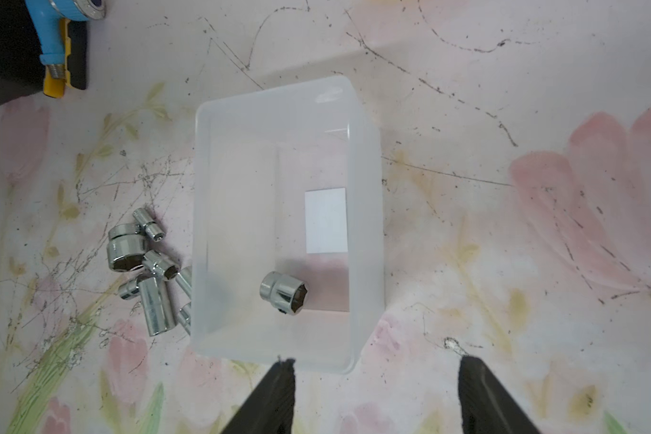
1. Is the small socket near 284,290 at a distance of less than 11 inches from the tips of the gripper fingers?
Yes
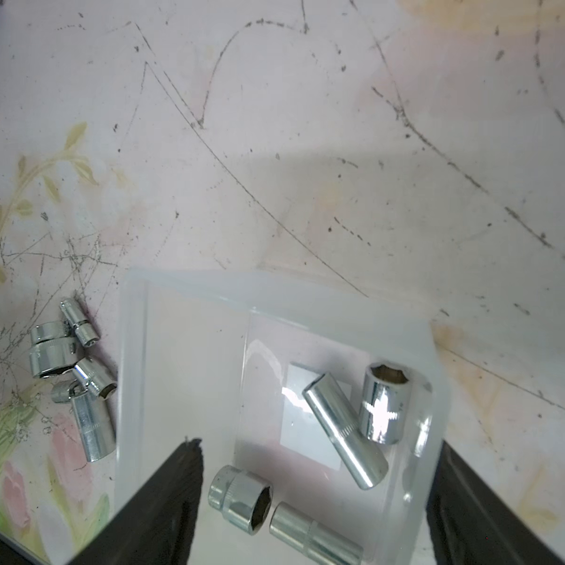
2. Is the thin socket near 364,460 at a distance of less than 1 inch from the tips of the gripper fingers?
No
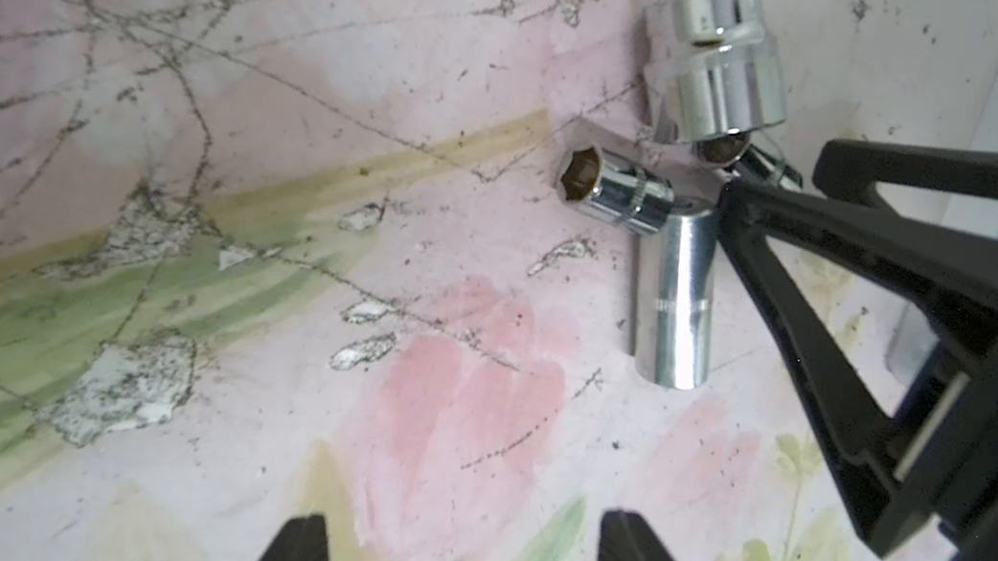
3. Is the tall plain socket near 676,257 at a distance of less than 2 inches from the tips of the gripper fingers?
No
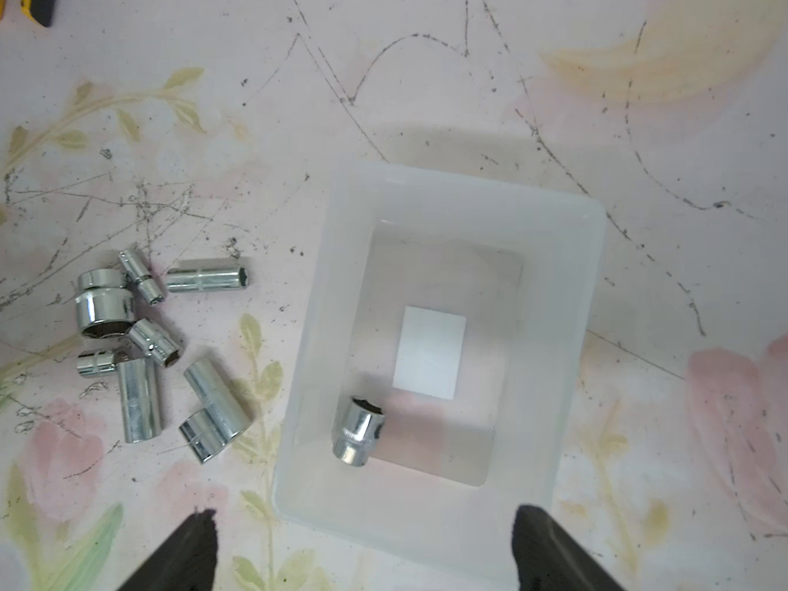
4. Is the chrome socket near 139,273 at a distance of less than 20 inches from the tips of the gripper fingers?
Yes
